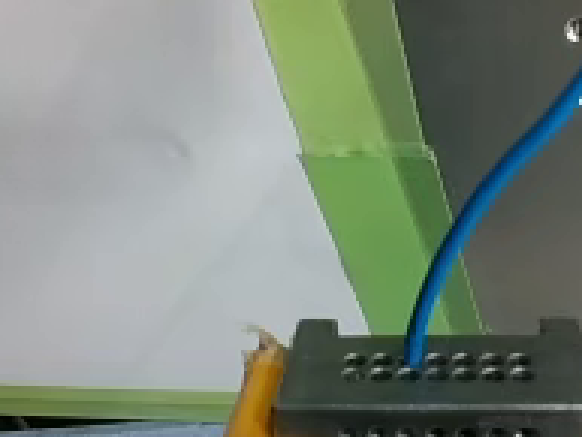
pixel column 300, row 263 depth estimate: 12.8 in
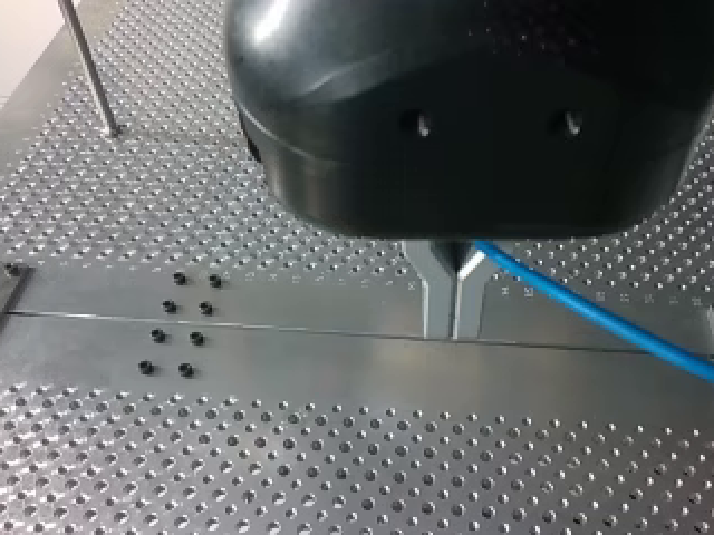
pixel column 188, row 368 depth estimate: 20.6 in
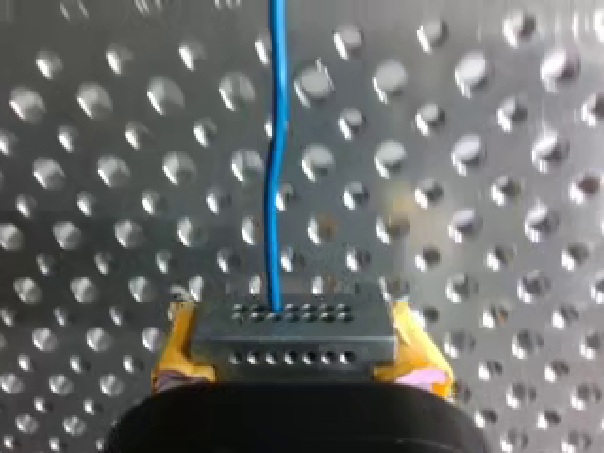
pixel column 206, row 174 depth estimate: 6.4 in
